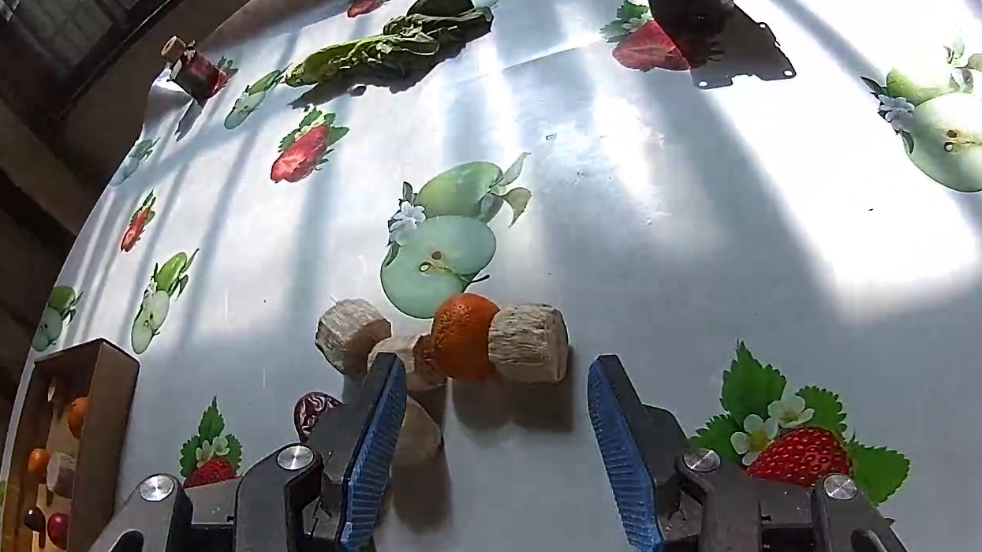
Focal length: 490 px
Can I get the width of the small orange at (459,329) (centimeters)? Format: JSON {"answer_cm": 2.1}
Length of the small orange at (459,329) (longest side) (centimeters)? Format: JSON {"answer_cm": 3.3}
